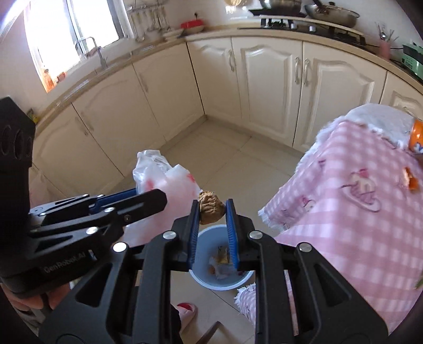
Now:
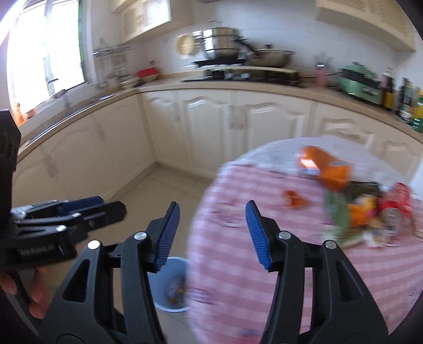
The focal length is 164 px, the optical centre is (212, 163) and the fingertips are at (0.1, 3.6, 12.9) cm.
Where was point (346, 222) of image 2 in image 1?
out of view
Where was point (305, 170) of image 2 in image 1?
[415, 145]
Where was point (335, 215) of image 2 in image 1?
out of view
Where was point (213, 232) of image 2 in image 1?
[353, 218]
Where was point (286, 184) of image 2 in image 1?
[399, 158]
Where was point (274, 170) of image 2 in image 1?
[386, 138]
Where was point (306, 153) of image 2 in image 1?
[414, 127]
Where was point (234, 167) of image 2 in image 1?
[346, 123]
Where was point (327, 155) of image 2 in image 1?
out of view
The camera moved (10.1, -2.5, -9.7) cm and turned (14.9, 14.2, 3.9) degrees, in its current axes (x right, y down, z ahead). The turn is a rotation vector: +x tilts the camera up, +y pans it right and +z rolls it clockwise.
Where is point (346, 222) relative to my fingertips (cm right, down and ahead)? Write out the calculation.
Match in image 1: out of view, so can't triangulate
Depth ≈ 15.5 cm
Right of the camera ≈ 18.4 cm
Down from the camera ≈ 8.1 cm
Offset = (right, down, depth) - fingertips = (18.4, 8.1, 15.5) - (0.1, 3.6, 12.9) = (18.3, 4.5, 2.6) cm
Between the fingers? no
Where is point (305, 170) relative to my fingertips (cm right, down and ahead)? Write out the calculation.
Match in image 1: (415, 145)
Lens distortion: too large to triangulate
Depth ≈ 25.2 cm
Right of the camera ≈ 16.3 cm
Down from the camera ≈ 1.2 cm
Offset = (right, down, depth) - fingertips = (16.3, 1.2, 25.2) - (0.1, 3.6, 12.9) = (16.2, -2.4, 12.3) cm
Between the fingers? no
